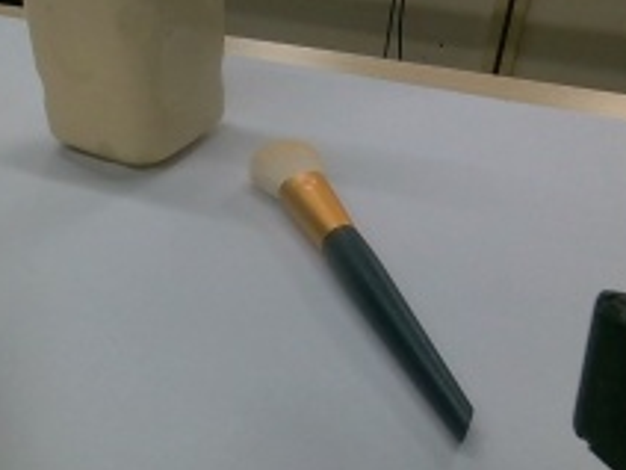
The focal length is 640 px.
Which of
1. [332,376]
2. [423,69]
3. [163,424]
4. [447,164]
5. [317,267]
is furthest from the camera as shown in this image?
[423,69]

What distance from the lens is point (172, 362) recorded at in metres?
0.218

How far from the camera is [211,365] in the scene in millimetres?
217

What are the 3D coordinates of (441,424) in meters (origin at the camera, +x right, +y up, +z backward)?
(0.039, -0.059, -0.205)

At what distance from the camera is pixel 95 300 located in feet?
0.793

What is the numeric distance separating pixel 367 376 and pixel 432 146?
0.593 feet

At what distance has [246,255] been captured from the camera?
0.272m

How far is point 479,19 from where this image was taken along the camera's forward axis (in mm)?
1483

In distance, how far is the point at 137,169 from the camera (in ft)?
1.083

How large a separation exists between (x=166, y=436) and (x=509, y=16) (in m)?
1.452

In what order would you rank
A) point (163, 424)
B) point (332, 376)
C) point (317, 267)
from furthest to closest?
1. point (317, 267)
2. point (332, 376)
3. point (163, 424)

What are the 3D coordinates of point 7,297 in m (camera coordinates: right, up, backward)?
(-0.121, -0.024, -0.239)

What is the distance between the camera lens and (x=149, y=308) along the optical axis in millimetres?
239

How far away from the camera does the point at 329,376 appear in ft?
0.713

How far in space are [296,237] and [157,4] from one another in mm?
122

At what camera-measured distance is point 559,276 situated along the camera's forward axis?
0.273 meters

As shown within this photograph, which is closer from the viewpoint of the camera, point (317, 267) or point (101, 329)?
point (101, 329)

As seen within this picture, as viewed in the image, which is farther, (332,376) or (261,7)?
(261,7)

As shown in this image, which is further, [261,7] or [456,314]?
[261,7]

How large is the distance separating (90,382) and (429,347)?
0.114m

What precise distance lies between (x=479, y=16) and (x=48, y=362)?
1438 millimetres

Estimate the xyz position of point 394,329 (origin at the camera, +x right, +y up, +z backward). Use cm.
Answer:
(2.7, -3.3, -22.6)

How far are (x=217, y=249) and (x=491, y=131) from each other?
0.615ft
